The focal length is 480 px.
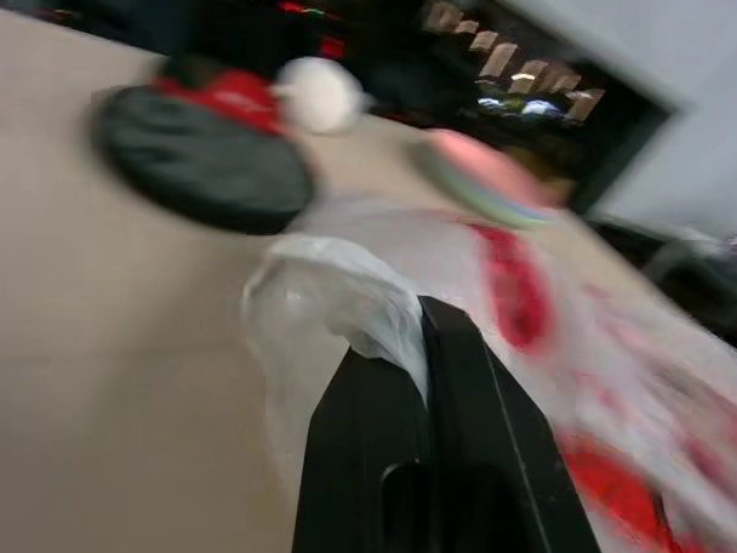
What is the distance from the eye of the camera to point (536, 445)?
0.197 feet

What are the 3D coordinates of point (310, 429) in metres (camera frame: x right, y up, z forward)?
(-0.008, -0.020, 0.062)

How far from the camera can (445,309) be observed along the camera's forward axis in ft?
0.258

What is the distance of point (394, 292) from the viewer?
0.265 ft

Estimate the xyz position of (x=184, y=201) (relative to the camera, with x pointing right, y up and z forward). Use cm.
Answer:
(-11.5, 4.7, 29.9)

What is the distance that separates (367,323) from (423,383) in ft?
0.044

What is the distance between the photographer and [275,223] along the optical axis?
1.097 ft

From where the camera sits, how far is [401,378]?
0.067m

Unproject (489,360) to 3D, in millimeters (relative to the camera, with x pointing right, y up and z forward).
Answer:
(17, -12, 69)

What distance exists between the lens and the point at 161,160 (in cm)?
31.1

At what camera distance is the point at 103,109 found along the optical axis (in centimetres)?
33.7

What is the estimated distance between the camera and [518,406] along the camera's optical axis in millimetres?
64

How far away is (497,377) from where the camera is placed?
0.067 metres
